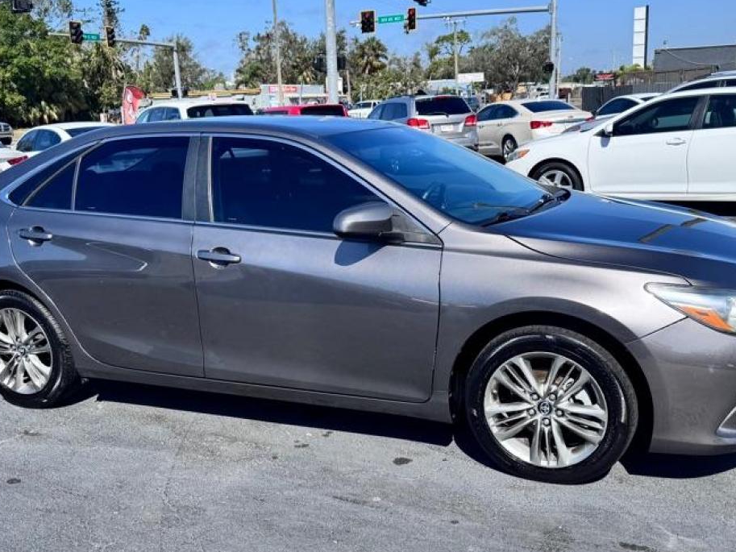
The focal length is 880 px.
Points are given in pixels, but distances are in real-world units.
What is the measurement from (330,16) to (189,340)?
23.6 meters

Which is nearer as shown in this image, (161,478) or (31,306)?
(161,478)

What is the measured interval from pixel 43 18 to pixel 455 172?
7202 cm

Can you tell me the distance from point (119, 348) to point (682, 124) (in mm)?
8463

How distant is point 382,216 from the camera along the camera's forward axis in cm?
403

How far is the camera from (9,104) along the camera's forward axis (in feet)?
186

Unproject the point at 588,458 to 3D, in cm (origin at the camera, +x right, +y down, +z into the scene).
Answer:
(99, 82, 391)

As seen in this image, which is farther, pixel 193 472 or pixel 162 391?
pixel 162 391

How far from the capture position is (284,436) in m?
4.74

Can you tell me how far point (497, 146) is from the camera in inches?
887

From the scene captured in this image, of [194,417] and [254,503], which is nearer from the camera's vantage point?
[254,503]

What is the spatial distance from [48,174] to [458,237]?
260 cm

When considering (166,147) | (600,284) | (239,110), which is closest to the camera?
(600,284)

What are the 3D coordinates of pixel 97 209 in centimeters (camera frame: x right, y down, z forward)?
(-152, -37, 493)

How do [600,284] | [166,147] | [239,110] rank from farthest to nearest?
1. [239,110]
2. [166,147]
3. [600,284]

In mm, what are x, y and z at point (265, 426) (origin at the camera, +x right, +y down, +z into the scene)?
(-577, 850, 4892)

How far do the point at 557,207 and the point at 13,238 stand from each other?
3112mm

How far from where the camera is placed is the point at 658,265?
3814 millimetres

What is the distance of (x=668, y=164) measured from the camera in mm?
11071

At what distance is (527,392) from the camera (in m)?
3.96

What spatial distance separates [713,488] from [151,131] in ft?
11.2

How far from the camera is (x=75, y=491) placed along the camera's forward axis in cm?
419

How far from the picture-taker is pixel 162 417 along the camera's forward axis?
16.9 ft
